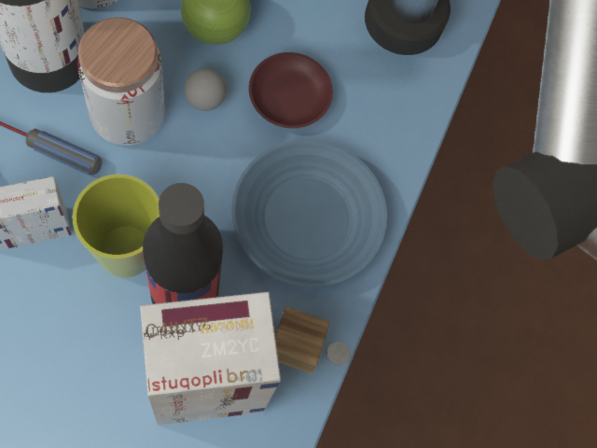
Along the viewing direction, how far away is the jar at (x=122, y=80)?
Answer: 74.3 cm.
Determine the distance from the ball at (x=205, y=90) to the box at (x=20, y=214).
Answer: 20.6 cm.
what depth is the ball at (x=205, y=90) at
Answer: 83.9 cm.
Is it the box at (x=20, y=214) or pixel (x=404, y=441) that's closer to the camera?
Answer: The box at (x=20, y=214).
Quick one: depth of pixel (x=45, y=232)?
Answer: 79.5 cm.
